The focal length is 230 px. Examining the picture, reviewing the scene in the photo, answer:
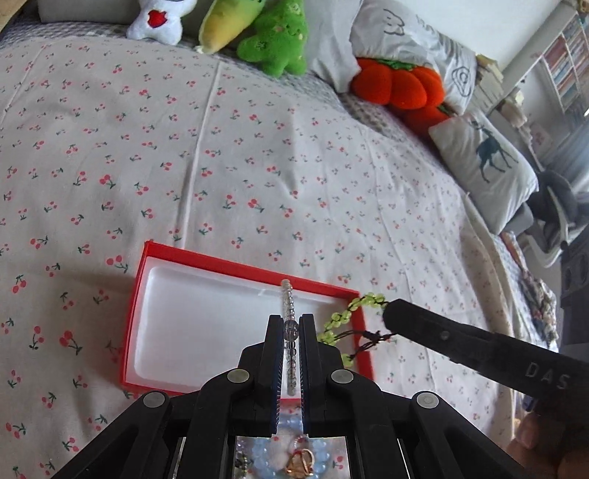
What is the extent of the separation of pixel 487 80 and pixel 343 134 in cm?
106.3

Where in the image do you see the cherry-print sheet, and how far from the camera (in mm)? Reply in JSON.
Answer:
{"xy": [258, 166], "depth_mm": 330}

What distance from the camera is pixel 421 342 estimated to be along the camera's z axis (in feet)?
0.410

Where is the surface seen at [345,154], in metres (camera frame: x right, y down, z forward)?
(0.084, -0.155, 0.425)

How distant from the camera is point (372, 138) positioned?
1.668ft

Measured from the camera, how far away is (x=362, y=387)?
0.233ft

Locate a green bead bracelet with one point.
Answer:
(344, 317)

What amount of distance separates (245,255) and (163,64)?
0.309 meters

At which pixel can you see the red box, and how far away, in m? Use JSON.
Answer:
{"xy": [137, 295], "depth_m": 0.146}

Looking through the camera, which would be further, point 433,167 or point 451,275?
point 433,167

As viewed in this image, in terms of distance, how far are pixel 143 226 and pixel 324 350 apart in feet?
0.644

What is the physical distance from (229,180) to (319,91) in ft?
1.488

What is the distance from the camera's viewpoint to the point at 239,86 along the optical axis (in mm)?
352

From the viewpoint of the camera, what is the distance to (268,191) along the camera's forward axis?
0.307 meters

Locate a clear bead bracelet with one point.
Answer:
(287,300)

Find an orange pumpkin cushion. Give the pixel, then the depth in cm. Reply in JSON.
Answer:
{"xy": [398, 87], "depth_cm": 65.4}

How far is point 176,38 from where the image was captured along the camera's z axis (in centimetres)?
37.7

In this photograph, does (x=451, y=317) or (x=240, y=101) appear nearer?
(x=240, y=101)

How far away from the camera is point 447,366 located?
1.033ft

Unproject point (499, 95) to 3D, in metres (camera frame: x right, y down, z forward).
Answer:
(0.991, -0.736, 0.862)

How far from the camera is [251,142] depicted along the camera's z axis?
0.339 m

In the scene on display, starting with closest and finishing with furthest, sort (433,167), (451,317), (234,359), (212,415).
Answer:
(212,415) → (234,359) → (451,317) → (433,167)
